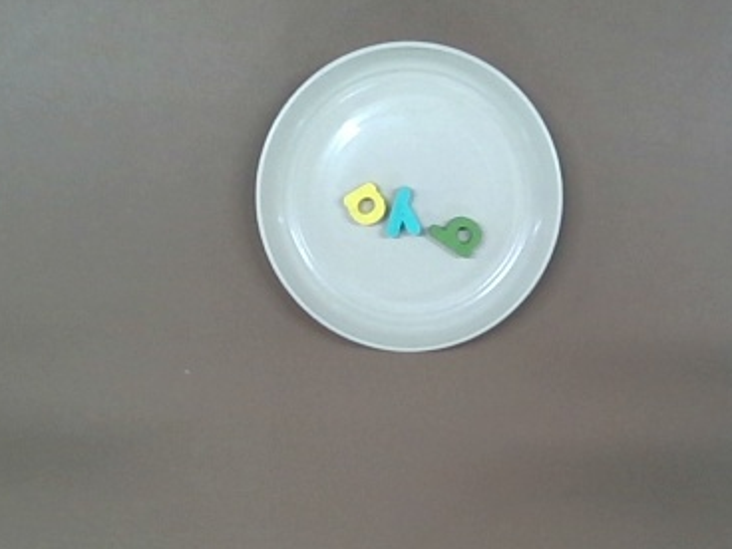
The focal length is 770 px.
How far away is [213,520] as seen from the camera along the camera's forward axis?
56.9 cm

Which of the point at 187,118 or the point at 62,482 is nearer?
the point at 187,118

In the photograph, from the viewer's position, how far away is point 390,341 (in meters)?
0.525

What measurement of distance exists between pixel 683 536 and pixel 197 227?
418mm

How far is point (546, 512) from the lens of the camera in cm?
55.0

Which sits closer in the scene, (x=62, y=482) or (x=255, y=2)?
(x=255, y=2)

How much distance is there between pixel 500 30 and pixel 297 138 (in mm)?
149

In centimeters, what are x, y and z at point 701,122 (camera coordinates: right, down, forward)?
(22.5, -10.2, 50.9)

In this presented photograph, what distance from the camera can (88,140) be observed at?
1.762ft

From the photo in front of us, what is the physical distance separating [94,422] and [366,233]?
0.241 m

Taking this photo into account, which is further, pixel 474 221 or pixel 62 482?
pixel 62 482

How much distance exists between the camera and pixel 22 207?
1.793 feet

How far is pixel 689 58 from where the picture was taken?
504 mm

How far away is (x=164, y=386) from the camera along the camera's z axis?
55.8 centimetres

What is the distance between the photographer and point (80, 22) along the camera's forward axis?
0.527 m

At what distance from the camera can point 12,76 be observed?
534 mm

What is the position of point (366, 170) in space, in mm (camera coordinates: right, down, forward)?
(2, -69, 523)

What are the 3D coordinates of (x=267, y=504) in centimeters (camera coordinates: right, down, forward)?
(-7.3, 17.1, 56.5)

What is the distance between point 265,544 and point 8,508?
19.2 cm

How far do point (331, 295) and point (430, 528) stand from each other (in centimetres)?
19.0

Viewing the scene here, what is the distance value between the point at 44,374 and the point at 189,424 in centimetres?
10.8
